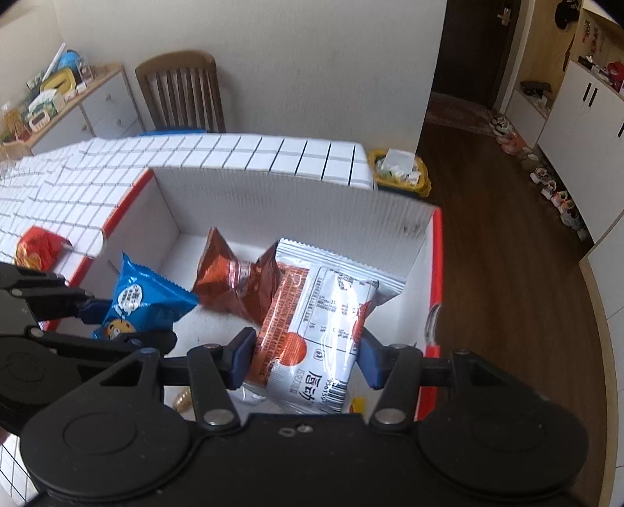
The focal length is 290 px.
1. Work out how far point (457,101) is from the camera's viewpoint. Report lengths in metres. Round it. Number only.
2.12
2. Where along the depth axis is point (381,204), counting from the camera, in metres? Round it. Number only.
0.23
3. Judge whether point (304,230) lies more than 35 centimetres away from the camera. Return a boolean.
False
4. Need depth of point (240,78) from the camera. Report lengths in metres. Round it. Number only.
0.95
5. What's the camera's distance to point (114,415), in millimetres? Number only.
48
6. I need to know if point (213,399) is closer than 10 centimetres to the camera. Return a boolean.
True
